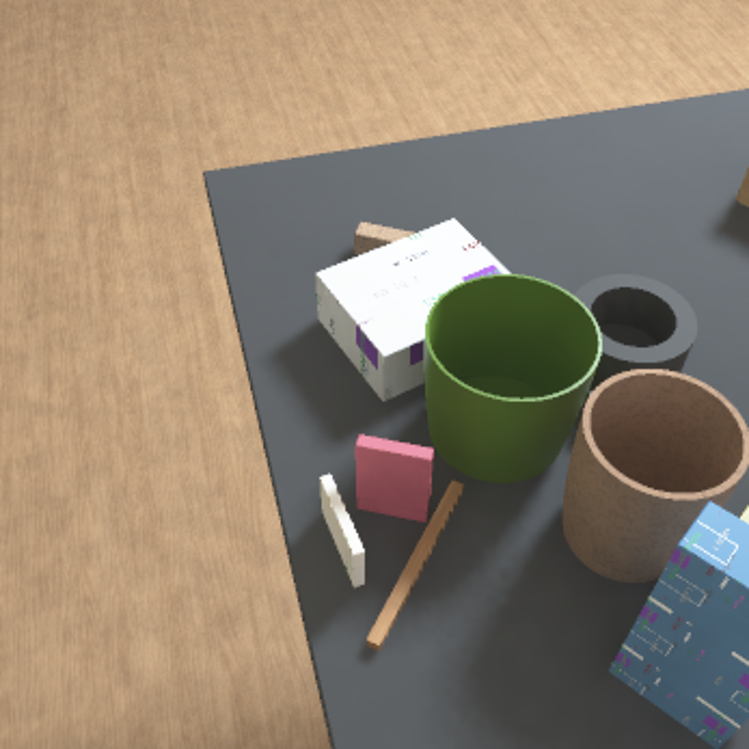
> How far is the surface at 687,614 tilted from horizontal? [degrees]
90
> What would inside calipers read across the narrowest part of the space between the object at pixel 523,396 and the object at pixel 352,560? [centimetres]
10
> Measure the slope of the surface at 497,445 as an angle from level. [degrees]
85
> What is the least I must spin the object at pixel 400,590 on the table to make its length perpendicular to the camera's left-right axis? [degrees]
27
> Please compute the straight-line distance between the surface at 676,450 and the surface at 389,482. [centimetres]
22
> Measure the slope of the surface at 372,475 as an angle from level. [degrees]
90
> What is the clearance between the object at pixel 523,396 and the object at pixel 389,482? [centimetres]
4
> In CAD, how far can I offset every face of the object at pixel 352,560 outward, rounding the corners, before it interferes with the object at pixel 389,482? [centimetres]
2
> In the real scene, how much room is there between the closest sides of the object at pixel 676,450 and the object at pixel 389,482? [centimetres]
10
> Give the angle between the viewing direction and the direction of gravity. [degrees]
41
